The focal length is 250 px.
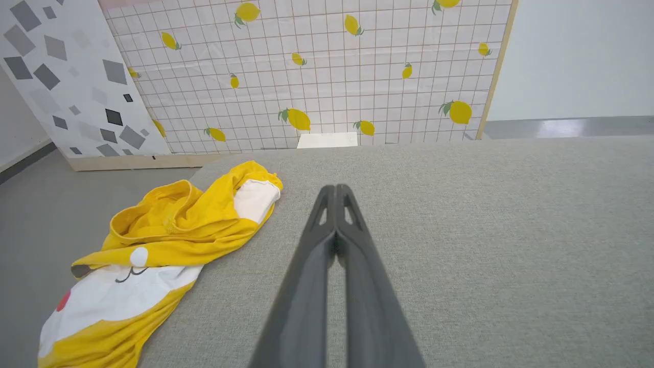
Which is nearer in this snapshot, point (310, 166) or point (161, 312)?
point (161, 312)

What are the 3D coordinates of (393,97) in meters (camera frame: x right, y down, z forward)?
(0.239, -0.274, 0.880)

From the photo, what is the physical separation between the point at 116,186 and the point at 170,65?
0.611 m

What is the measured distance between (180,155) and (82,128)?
418mm

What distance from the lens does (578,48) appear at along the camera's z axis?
920mm

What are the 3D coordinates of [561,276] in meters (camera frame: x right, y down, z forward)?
(0.211, 0.092, 0.212)

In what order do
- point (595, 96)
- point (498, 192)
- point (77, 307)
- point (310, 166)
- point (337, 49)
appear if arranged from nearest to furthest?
point (77, 307) → point (498, 192) → point (310, 166) → point (337, 49) → point (595, 96)

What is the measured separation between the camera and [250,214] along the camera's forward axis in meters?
0.278

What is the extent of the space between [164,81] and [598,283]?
1145 mm

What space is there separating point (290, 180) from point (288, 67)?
0.598 m

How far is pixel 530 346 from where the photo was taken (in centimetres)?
17.5

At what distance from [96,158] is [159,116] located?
45.3 centimetres

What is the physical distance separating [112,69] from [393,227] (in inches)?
43.51

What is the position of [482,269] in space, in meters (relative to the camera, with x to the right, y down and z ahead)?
(0.144, 0.088, 0.225)

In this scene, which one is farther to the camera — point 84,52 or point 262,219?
point 84,52

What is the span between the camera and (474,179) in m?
0.333

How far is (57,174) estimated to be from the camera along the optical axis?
1199 mm

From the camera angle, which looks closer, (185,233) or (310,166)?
(185,233)

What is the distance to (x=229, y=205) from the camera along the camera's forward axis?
0.264 meters

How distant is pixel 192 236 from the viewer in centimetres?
24.5

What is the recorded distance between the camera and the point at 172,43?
0.803m

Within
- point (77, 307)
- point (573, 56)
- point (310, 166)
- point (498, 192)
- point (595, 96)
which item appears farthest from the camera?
point (595, 96)

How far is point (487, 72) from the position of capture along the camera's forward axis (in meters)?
0.815
